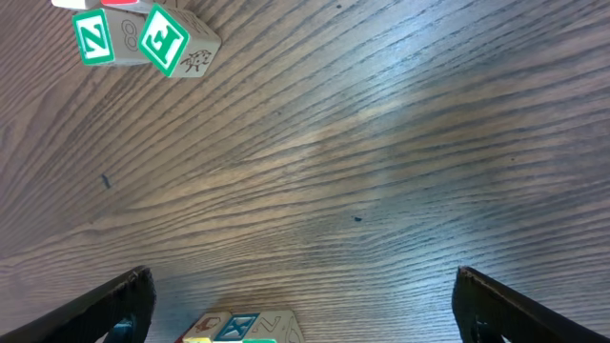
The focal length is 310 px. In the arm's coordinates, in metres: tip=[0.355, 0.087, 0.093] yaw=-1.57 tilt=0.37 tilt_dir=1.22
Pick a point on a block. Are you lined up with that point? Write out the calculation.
Block: pixel (178, 41)
Going straight down, the gripper lands at: (360, 181)
Gap right in the image: about -0.100 m
Gap up in the image: about 0.078 m
Image right, in the arm's axes = (cos(yaw), sin(yaw)) = (cos(-1.57), sin(-1.57)) = (0.001, -1.000)
Image up, in the arm's axes = (-sin(yaw), cos(yaw)) = (1.000, 0.001)
Move = gap right * image right + gap up * image up = -0.100 * (0.001, -1.000) + 0.078 * (1.000, 0.001) = (0.078, 0.100) m
Target = tip + move = (0.355, 0.087) + (0.078, 0.100) = (0.433, 0.187) m
Length of the move = sqrt(0.078^2 + 0.100^2) = 0.127 m
Lined up (within 0.02 m)? 0.127 >= 0.02, so no
